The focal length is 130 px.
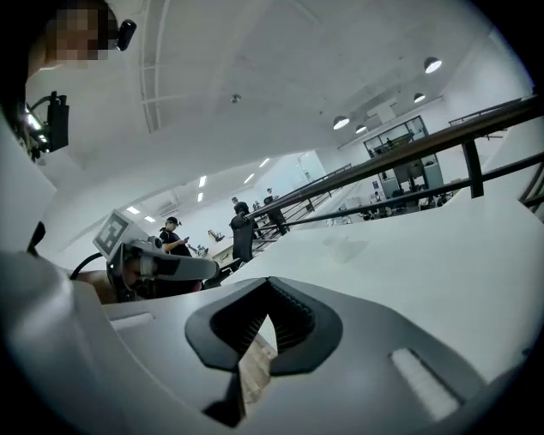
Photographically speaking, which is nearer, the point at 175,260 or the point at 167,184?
the point at 175,260

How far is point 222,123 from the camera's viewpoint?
2.484 m

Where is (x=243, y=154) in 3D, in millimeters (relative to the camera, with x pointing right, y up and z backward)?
(-687, 1499, -2875)

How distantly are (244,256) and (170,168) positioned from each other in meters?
2.177

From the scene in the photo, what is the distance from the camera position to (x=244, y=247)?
1.486 meters

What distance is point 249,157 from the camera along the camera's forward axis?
297.2 cm

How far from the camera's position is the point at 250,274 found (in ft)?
2.096

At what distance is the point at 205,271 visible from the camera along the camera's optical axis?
0.158 m

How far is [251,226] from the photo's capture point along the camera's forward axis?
1.462 metres

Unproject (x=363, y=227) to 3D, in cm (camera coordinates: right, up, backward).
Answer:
(40.7, -4.7, -51.0)

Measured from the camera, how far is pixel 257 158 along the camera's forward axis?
3119 mm

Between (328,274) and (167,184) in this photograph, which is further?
(167,184)

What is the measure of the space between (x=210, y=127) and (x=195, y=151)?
0.684 metres

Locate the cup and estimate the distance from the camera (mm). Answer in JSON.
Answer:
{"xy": [344, 246], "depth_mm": 376}

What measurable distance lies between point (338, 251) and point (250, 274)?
1.471ft

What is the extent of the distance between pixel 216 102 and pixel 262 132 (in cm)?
138.4

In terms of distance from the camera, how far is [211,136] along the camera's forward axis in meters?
2.400

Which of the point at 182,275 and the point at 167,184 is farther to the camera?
the point at 167,184
